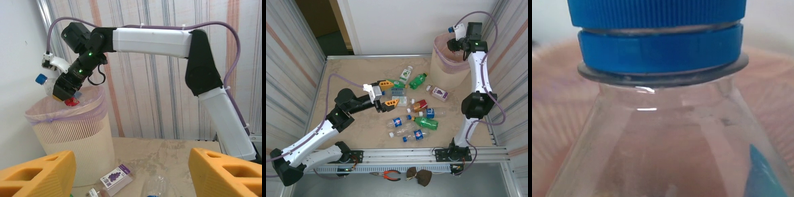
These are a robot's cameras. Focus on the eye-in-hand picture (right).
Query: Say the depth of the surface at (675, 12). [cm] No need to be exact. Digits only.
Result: 6
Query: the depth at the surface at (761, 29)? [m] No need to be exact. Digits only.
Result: 0.36
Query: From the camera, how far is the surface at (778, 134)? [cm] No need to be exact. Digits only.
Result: 22
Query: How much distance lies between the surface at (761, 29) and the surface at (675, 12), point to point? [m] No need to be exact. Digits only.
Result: 0.34
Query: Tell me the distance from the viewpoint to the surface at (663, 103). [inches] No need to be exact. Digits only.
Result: 3
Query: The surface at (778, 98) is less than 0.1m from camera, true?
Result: no
